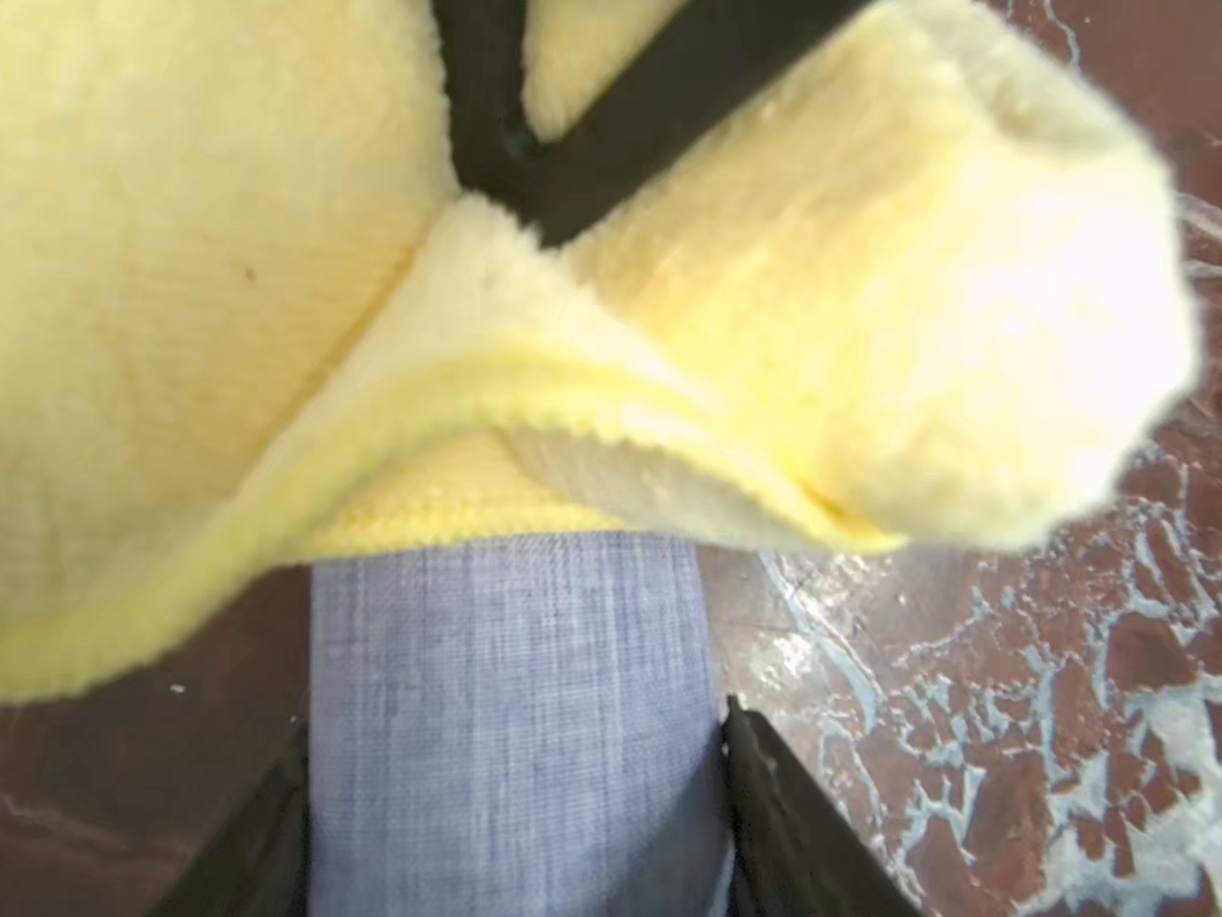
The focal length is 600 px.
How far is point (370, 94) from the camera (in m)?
0.068
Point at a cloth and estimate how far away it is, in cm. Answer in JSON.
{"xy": [519, 791], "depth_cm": 7.2}
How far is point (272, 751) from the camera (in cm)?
11.1
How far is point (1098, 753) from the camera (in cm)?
11.5
